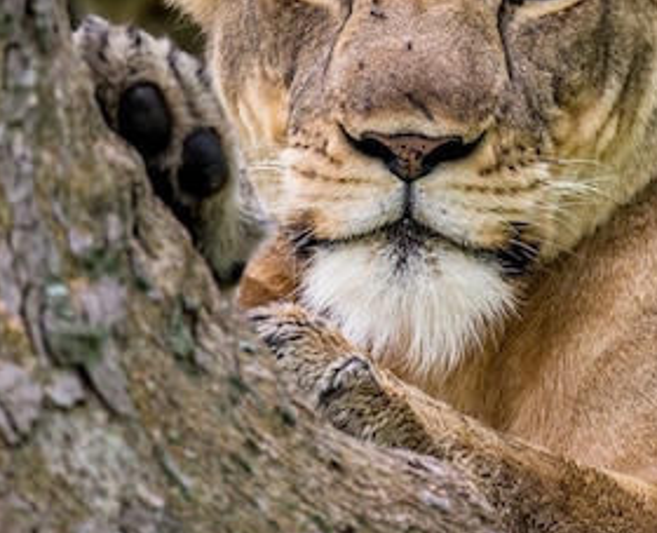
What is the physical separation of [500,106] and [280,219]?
0.66 metres

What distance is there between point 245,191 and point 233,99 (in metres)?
2.87

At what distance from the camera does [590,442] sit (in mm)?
12097

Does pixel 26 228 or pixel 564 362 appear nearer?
pixel 26 228

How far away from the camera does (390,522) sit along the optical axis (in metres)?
8.63

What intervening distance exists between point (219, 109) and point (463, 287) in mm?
2034

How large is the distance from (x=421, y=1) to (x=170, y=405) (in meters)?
4.29

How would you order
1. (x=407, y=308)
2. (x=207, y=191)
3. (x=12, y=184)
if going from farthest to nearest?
(x=407, y=308)
(x=207, y=191)
(x=12, y=184)

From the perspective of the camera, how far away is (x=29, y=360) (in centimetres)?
770

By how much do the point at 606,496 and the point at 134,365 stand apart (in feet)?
8.89

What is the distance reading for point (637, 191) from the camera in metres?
13.0

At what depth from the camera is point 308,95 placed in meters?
12.3

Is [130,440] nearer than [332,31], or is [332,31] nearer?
[130,440]

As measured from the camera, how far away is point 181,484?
8.03 metres

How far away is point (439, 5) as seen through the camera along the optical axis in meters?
12.2

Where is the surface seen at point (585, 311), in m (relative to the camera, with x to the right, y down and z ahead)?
(0.64, 0.11, 12.54)

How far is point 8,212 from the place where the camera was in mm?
7667

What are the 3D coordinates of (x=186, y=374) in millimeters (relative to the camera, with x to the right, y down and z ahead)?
(-230, 175, 8195)

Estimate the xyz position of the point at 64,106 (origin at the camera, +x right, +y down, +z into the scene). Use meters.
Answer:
(-0.41, -0.25, 7.85)

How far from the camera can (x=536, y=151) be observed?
12.2 meters

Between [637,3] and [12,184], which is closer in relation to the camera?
[12,184]

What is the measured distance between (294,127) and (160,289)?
162 inches

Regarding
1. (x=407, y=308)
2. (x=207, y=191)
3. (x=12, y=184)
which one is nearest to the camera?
(x=12, y=184)
